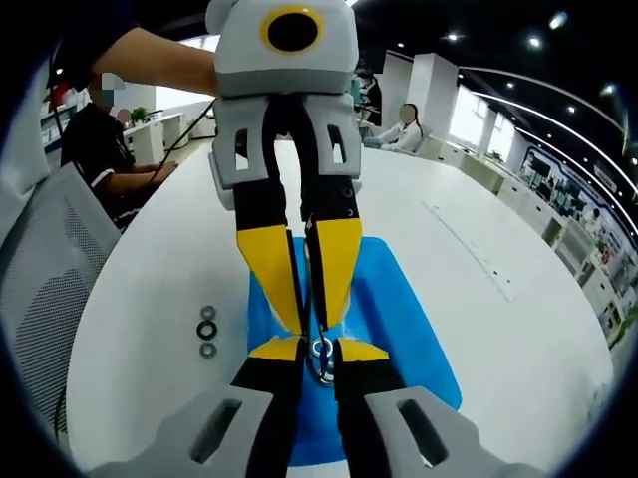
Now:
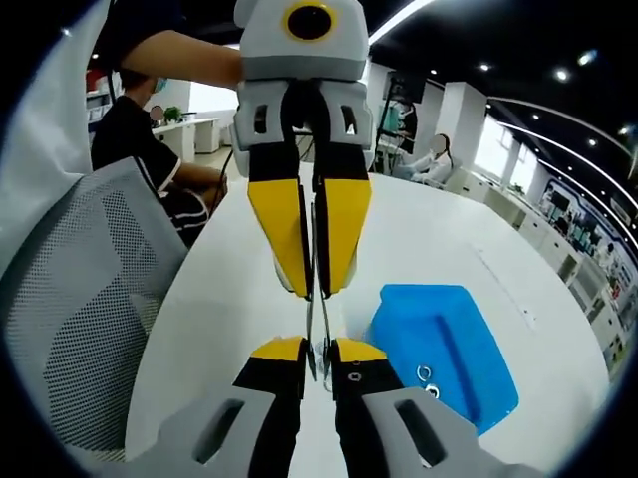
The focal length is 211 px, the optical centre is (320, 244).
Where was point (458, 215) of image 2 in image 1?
[415, 175]
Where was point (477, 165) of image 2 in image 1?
[451, 135]
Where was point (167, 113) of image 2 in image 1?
[134, 114]
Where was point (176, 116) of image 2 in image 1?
[143, 116]
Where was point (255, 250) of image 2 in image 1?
[172, 226]
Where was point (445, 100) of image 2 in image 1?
[414, 71]
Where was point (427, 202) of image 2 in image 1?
[378, 165]
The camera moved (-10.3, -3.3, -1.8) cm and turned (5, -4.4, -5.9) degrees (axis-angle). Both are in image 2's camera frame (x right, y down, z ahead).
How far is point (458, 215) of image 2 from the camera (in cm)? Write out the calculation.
Same point in image 1: (415, 175)
Lens distortion: too large to triangulate
Depth by eye ≈ 60.0 cm
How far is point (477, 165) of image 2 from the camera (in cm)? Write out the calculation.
Same point in image 1: (451, 135)
Lens distortion: too large to triangulate
Depth by eye ≈ 346.8 cm
